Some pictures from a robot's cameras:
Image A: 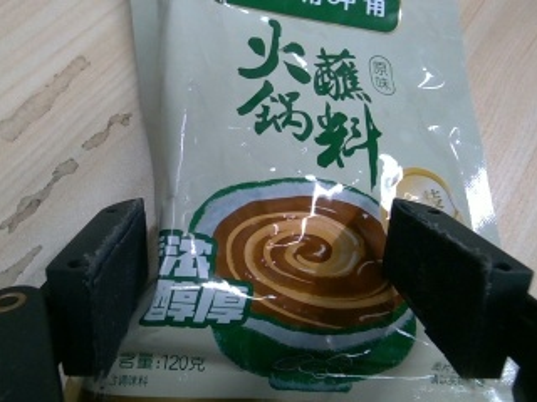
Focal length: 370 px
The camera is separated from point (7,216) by 0.101 meters.
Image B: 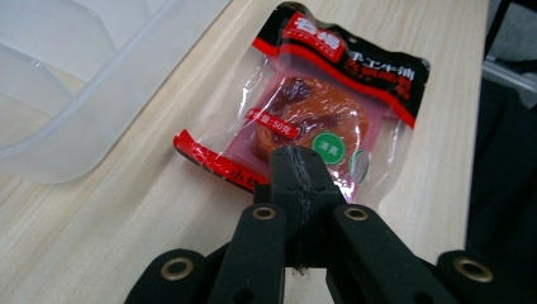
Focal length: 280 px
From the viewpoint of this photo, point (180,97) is 0.167 meters away.
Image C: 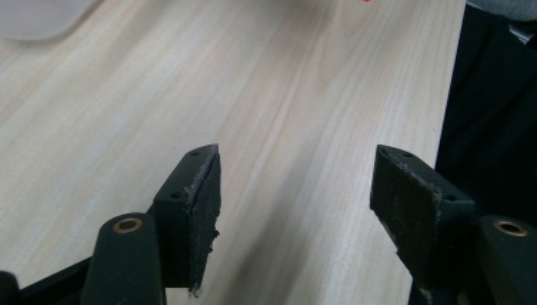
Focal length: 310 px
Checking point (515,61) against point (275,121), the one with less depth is point (275,121).
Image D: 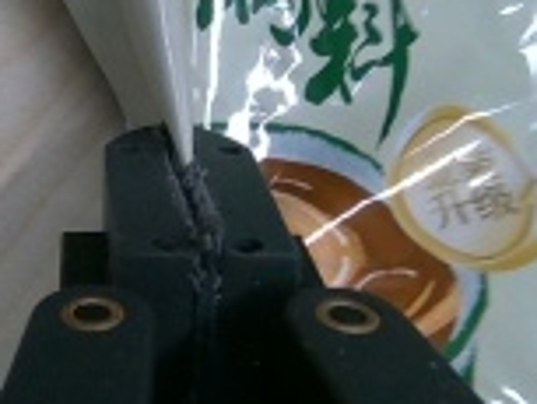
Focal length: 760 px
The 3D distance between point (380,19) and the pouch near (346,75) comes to 0.014 meters.
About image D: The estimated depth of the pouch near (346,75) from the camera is 0.123 meters.
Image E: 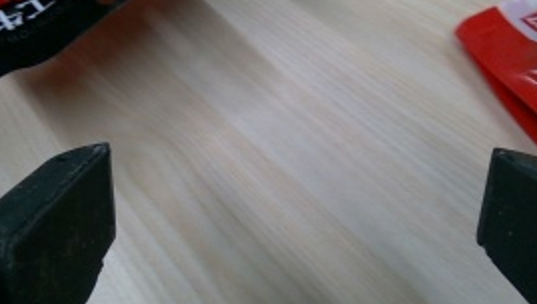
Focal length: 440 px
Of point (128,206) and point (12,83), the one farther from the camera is point (12,83).
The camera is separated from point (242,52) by 0.173 meters.
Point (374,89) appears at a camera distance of 0.159 meters.
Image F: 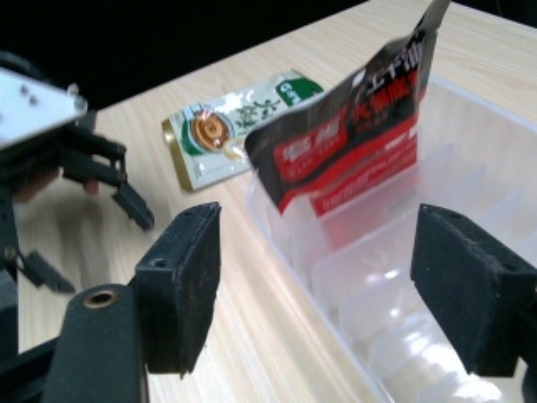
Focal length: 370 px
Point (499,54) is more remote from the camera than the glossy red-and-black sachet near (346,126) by 0.213 meters.
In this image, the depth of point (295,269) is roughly 0.221 meters.
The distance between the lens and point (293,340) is 0.231 meters.
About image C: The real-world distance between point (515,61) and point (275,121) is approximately 0.282 meters.
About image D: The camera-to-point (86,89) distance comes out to 0.124 meters.
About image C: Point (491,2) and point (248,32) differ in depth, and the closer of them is point (248,32).
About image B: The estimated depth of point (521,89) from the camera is 1.034 meters.
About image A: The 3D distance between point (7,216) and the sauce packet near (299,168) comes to 0.086 meters.
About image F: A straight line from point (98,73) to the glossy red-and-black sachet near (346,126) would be 0.916 meters long.
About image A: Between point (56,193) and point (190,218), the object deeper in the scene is point (56,193).
